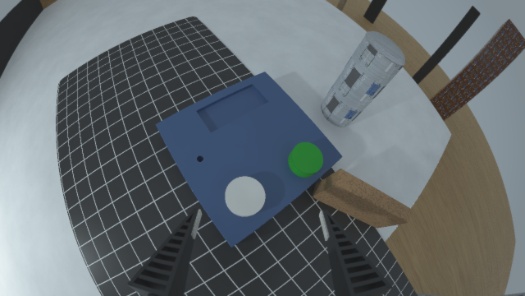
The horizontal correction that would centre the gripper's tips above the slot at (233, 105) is 12.5 centimetres.
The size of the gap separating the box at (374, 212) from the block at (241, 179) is 0.4 centimetres.
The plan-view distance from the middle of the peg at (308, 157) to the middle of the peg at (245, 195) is 7.2 centimetres.
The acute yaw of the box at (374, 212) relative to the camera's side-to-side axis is 26 degrees.
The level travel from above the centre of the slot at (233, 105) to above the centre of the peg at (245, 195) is 10.4 centimetres.
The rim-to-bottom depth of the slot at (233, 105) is 0.5 centimetres.
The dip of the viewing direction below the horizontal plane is 63 degrees.
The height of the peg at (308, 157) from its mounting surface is 1.3 centimetres.
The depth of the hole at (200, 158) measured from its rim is 1.1 centimetres.
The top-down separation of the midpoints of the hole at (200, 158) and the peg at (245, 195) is 5.7 centimetres.
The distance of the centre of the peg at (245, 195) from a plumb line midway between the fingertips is 2.1 centimetres.
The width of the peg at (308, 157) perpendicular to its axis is 3.4 centimetres.
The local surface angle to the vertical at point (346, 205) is 0 degrees.
